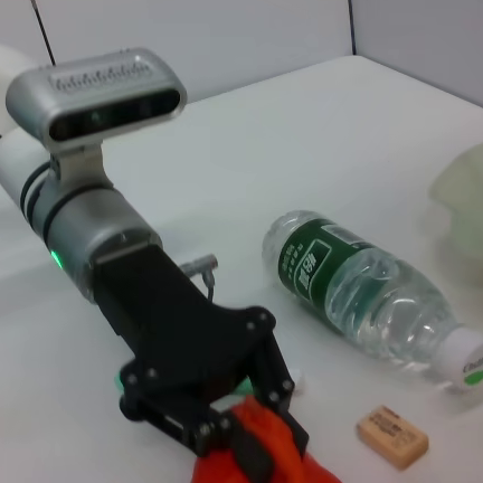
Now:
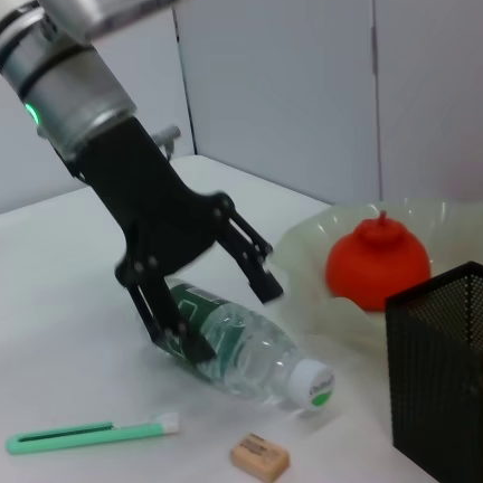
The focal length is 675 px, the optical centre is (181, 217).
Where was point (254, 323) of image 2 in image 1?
[400, 276]
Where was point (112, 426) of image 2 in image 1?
hidden
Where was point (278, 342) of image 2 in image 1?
[429, 302]
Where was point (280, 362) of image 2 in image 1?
[428, 327]
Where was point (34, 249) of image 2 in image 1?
[169, 164]
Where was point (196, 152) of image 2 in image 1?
[354, 52]
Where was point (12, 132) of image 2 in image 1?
[153, 34]
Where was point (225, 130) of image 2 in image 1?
[392, 27]
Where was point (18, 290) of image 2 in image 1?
[149, 208]
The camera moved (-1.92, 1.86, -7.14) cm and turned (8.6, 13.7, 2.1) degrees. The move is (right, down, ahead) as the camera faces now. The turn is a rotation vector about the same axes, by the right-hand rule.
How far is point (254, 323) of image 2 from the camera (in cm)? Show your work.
Same point in image 1: (400, 276)
Lens distortion: small
Corrected for the turn = (400, 276) rotated by (-8.6, -13.7, -2.1) degrees = (238, 370)
Parallax in y = 370 - 323 = 47 px
Pixels from centre = 370 - 217 = 153 px
Depth = (focal length · move down - pixels from centre · move ahead) / parallax = (675 · 1.86 - 153 · (-7.14)) / 47 = (1255.5 - (-1092.42)) / 47 = 2347.92 / 47 = 50.0 cm
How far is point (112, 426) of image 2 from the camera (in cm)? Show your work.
Same point in image 1: hidden, so can't triangulate
Depth by eye ≈ 48.7 cm
